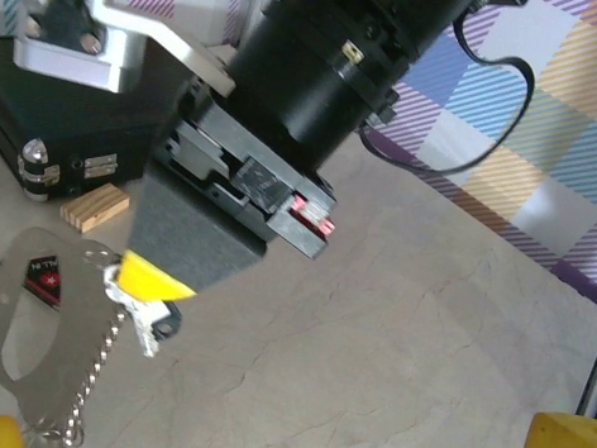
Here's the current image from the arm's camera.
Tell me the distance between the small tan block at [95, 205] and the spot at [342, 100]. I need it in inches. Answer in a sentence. A straight line from the small tan block at [95, 205] to the spot at [342, 100] would be 13.5 in long.
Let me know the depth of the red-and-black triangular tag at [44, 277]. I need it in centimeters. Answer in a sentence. From the viewpoint of this photo, the red-and-black triangular tag at [44, 277] is 38.7 cm away.
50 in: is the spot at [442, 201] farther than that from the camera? No.
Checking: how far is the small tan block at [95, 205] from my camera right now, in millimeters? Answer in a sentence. From the viewpoint of this photo, the small tan block at [95, 205] is 457 mm away.
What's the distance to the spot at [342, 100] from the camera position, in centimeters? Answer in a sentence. The estimated depth of the spot at [342, 100] from the camera is 18.6 cm.
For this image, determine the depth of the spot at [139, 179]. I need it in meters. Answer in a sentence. Measured from the camera, the spot at [139, 179] is 0.526 m away.
